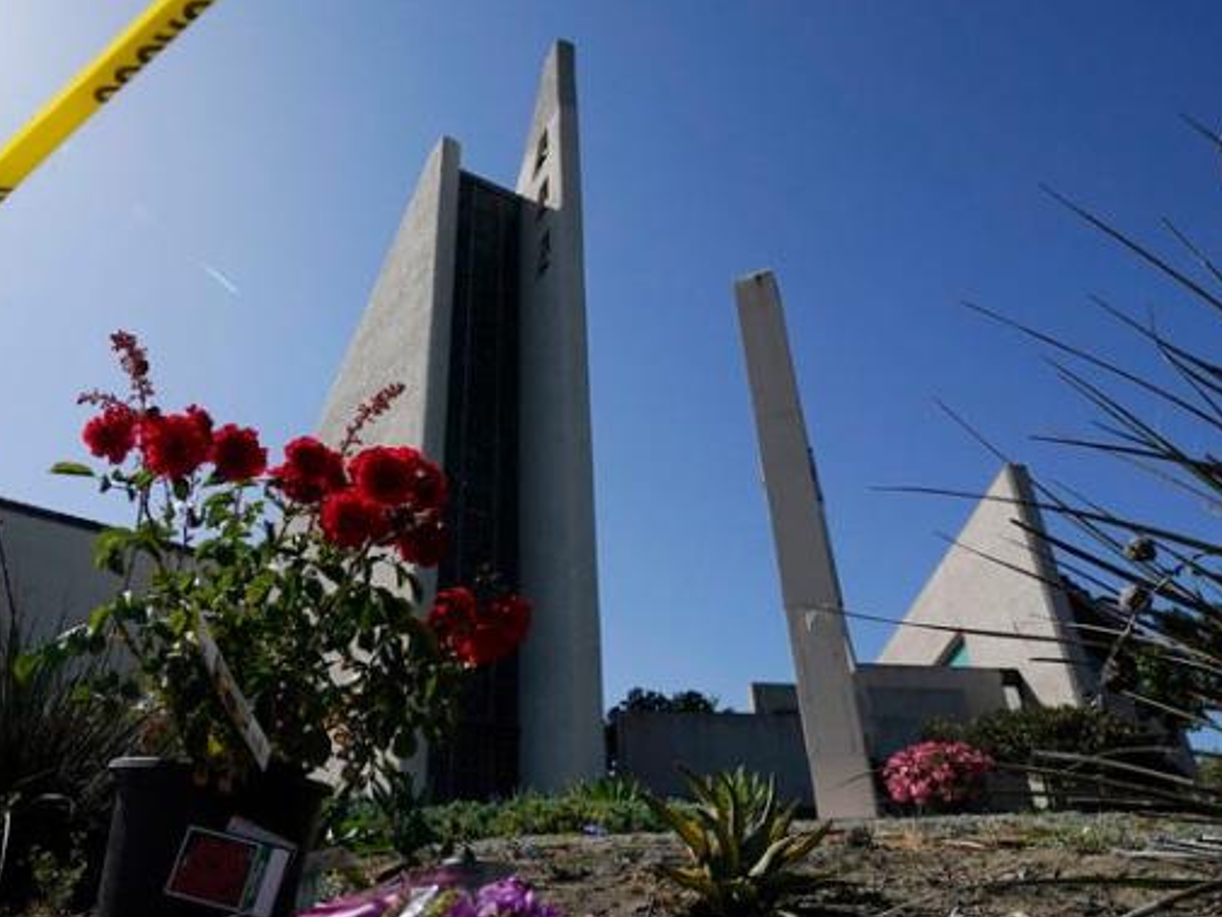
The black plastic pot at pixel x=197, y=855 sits 75.6 cm from the camera.
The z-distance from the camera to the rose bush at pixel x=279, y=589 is 83.1 cm.
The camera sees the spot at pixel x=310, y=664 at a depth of 81.7 cm.
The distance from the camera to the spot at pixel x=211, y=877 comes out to 75.7 cm.
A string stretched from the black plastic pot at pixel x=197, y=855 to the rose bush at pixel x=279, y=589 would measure 21.2 cm.
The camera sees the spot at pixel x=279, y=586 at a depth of 82.9 cm.
